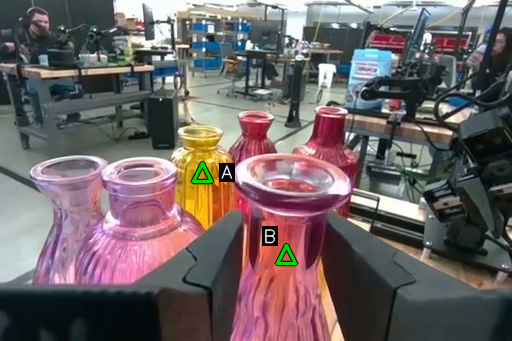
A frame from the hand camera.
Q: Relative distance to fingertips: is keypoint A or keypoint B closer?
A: keypoint B
